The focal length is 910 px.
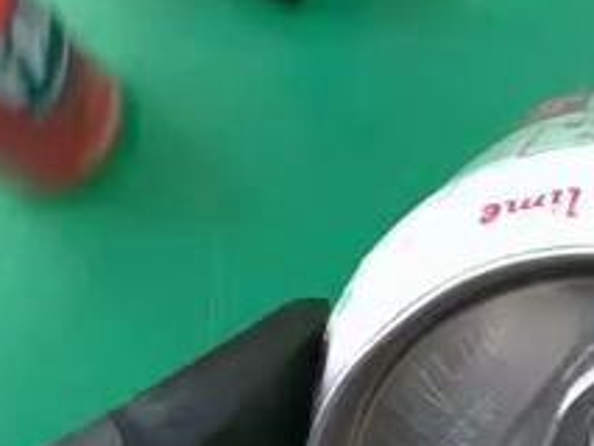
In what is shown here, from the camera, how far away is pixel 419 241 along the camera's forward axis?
8.8 cm

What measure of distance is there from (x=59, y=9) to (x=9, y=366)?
16.0 centimetres

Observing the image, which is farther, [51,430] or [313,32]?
[313,32]

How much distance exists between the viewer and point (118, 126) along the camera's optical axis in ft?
1.360

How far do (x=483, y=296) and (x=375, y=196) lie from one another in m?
0.304

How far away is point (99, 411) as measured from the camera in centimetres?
37.8

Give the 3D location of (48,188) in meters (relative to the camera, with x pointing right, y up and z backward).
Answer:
(-0.099, 0.015, -0.410)

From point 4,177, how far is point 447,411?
34.4 cm

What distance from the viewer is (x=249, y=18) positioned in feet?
1.377

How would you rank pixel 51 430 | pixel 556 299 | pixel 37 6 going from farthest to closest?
pixel 51 430
pixel 37 6
pixel 556 299

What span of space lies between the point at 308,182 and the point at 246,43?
0.073 m

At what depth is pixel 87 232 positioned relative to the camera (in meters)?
0.402

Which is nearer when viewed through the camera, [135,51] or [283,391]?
[283,391]

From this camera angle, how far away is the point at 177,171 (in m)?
0.403

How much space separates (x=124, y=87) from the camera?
0.420 m

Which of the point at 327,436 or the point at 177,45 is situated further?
the point at 177,45

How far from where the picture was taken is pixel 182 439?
0.075m

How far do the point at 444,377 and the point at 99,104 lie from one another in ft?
1.095

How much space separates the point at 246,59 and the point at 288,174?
5.9 cm

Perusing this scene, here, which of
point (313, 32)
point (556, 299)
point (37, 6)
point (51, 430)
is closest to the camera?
point (556, 299)

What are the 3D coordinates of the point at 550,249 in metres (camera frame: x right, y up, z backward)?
(0.021, -0.002, -0.074)

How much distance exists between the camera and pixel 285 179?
0.392 metres

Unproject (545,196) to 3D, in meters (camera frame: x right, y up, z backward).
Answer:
(0.023, 0.002, -0.081)
